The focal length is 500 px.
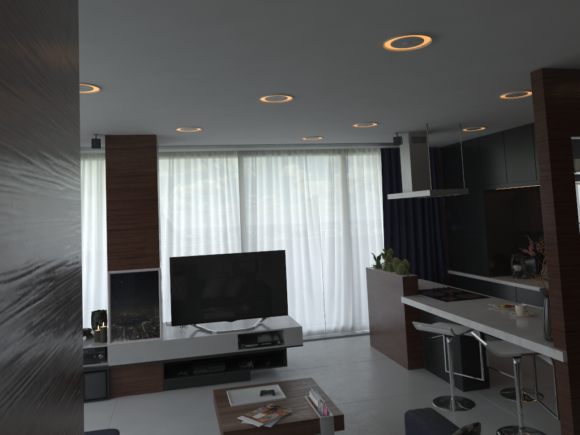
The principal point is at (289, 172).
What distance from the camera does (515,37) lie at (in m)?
2.61

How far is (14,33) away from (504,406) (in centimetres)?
467

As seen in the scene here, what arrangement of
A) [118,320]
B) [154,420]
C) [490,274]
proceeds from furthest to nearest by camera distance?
[490,274], [118,320], [154,420]

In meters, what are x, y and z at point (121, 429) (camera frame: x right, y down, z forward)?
(-1.37, 2.09, 4.07)

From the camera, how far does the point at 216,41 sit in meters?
2.46

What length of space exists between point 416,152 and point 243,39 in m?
3.73

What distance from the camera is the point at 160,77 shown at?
120 inches

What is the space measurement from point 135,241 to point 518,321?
11.6 feet

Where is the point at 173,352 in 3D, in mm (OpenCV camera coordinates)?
(-1144, 1766, 4917)

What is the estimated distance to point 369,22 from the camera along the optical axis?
7.57 feet

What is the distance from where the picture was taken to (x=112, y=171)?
4988 millimetres

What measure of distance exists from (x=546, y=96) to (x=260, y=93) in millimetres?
1895

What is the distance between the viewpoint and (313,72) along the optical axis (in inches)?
122

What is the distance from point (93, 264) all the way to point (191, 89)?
385 cm

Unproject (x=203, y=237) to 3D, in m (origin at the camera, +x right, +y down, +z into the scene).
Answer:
(-1.16, 0.85, 6.65)

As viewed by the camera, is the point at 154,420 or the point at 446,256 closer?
the point at 154,420

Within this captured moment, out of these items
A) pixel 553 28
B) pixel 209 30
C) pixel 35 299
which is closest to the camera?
pixel 35 299

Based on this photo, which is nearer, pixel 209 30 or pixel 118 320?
pixel 209 30

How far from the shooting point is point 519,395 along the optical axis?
3633mm

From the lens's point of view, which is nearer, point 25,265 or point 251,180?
point 25,265

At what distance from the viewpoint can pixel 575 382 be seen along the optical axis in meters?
3.09

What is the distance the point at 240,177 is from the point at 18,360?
6.23 metres

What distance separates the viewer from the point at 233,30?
2.33m
